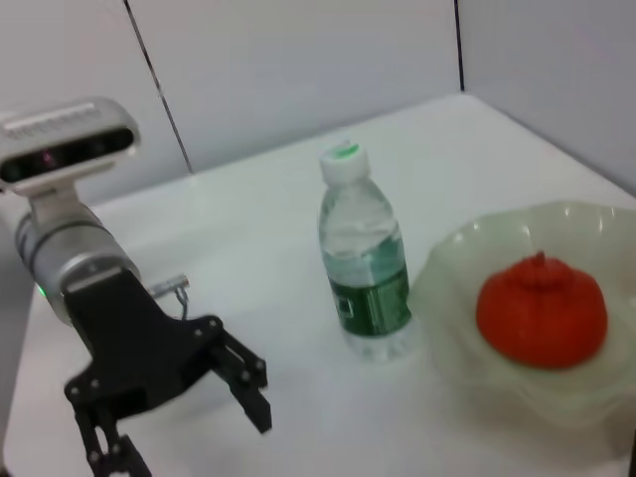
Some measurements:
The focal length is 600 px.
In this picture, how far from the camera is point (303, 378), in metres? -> 0.475 m
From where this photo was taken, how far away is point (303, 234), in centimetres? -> 64.6 cm
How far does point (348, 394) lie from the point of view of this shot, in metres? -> 0.452 m
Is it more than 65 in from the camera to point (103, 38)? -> No
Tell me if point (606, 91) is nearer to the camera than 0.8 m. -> Yes
